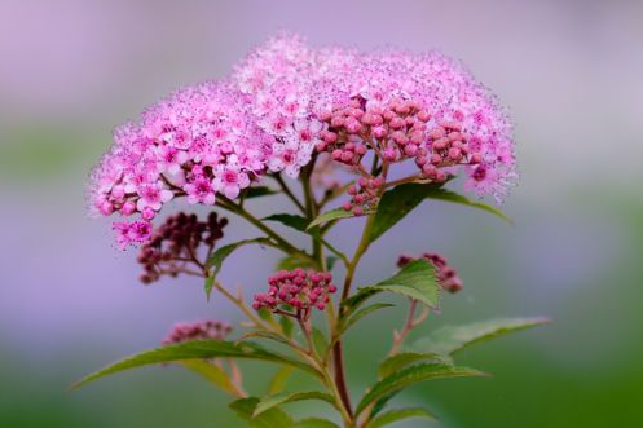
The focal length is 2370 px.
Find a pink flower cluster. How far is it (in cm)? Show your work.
Position in the image: (304, 127)
Endpoints: (102, 158), (496, 102)
Span in the image = √((496 - 102)² + (158 - 102)²) = 398 px
Real span ≈ 7.6 cm
Distance from the camera = focal length · real span / span in the image = 2370 · 7.6 / 398 = 45.3 cm
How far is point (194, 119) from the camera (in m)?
0.46
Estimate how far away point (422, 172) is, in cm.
44.3
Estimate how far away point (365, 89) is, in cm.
45.4
